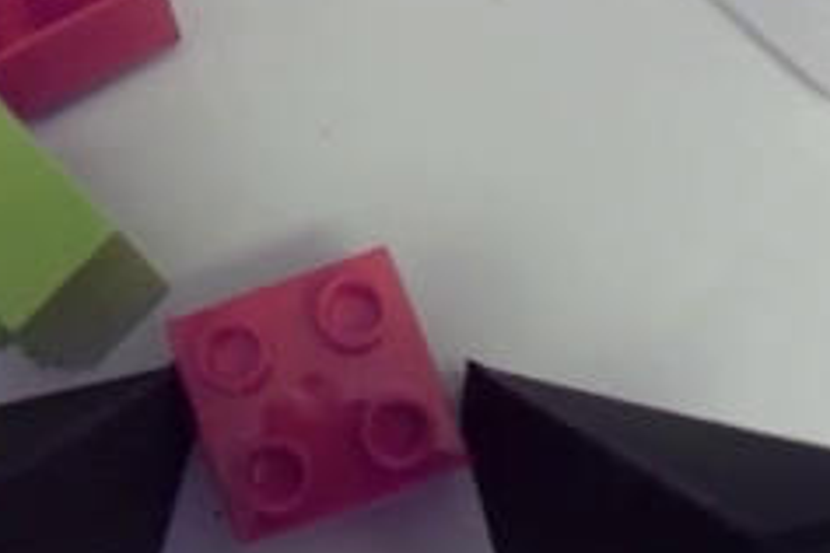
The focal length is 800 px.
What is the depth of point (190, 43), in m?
0.139
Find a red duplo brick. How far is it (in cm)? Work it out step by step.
Location: (306, 358)
Edge pixels: (202, 435), (430, 354)
Size in pixels = √((430 - 202)² + (435 - 354)²) = 242 px
Real size ≈ 3.5 cm
Depth = focal length × real size / size in pixels = 800 × 3.5 / 242 = 11.6 cm
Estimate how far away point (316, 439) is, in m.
0.104
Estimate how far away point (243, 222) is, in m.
0.127
